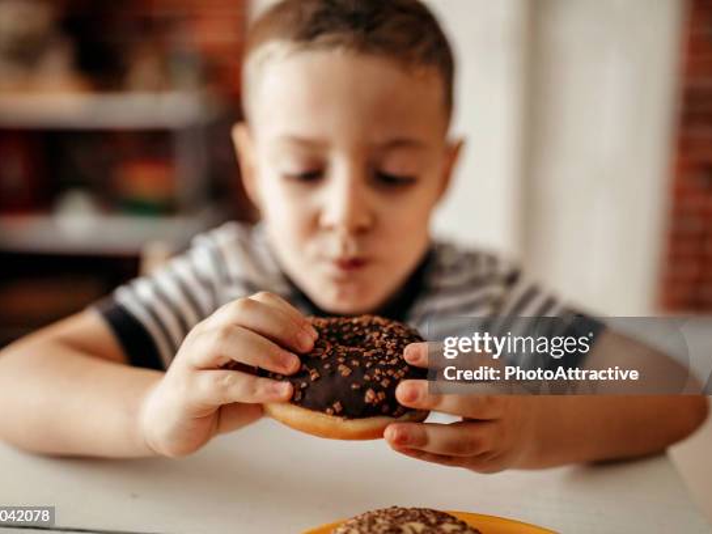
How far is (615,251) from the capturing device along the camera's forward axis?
6.26ft

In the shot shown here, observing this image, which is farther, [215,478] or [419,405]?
[215,478]

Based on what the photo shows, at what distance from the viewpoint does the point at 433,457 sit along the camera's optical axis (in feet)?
1.27

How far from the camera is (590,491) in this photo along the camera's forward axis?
1.49 feet

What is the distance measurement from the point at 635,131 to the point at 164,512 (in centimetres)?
169

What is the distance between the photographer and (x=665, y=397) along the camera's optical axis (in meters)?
0.43

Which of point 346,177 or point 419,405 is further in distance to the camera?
point 346,177

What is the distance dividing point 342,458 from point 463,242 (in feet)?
4.35

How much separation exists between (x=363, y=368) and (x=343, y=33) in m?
0.27

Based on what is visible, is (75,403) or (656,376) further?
(75,403)

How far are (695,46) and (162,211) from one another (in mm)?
1288

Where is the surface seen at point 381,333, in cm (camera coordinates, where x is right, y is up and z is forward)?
(1, -3, 40)

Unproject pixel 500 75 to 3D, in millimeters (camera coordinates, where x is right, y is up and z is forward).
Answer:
(313, 415, 1740)

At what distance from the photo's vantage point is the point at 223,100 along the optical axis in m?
1.98

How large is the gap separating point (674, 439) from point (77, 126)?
5.59 feet

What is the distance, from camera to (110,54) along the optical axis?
6.63 ft

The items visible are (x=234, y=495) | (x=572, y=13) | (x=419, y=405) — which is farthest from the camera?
(x=572, y=13)

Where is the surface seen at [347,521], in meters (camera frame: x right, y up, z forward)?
(0.00, -0.12, 0.39)

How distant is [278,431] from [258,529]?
0.28 ft

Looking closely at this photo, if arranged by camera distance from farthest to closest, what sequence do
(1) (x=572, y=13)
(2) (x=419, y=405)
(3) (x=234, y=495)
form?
1. (1) (x=572, y=13)
2. (3) (x=234, y=495)
3. (2) (x=419, y=405)

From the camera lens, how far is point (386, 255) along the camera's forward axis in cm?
56

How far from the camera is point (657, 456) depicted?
0.50 m

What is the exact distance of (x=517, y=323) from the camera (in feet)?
1.28
